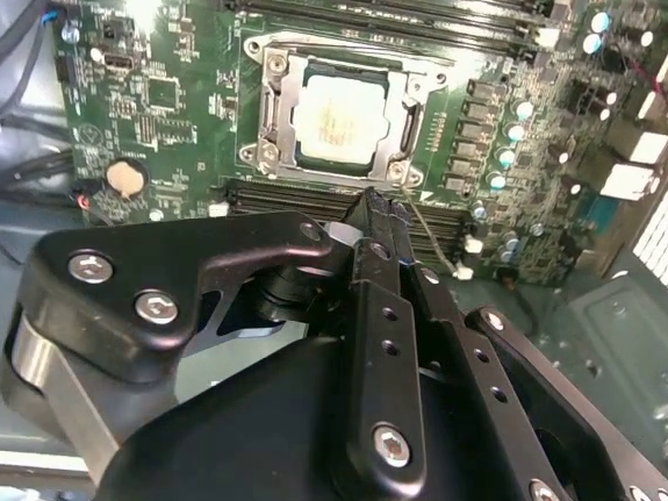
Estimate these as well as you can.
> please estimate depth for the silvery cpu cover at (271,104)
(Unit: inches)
9.1 inches
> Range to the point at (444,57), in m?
0.223 meters
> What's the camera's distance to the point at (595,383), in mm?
217 millimeters
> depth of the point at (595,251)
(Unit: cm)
25.7 centimeters
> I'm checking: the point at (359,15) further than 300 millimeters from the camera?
no
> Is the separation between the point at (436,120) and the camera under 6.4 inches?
no
